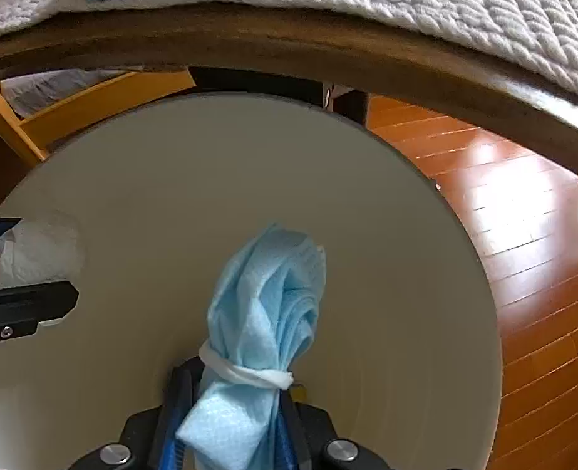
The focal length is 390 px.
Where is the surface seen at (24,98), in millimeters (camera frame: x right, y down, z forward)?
(-695, -408, 831)

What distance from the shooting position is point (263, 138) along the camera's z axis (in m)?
0.181

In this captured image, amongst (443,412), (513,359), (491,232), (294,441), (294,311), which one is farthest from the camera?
(491,232)

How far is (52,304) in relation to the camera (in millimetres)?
133

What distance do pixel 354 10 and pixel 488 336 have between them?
12.2 centimetres

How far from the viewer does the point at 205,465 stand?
8.0 cm

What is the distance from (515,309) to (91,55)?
1059mm

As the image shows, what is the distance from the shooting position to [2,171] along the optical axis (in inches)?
45.95

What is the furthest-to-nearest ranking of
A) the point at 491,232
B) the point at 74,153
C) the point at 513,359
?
the point at 491,232
the point at 513,359
the point at 74,153

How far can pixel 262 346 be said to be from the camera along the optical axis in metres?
0.090

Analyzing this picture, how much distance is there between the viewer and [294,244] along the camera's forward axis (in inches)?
4.34

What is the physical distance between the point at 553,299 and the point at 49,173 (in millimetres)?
1146

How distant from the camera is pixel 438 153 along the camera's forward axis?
1101mm

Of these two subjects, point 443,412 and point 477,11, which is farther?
point 443,412

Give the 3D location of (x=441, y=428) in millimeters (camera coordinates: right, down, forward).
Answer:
(61, 71, 126)

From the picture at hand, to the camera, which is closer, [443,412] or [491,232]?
[443,412]

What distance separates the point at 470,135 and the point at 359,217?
1163mm

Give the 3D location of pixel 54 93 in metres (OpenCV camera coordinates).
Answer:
(-0.616, -0.417, 0.869)

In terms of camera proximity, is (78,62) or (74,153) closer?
(78,62)

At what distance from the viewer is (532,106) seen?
79 mm

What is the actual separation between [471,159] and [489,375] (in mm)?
1118

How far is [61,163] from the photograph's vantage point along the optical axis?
0.188m

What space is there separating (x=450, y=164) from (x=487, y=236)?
24.3cm
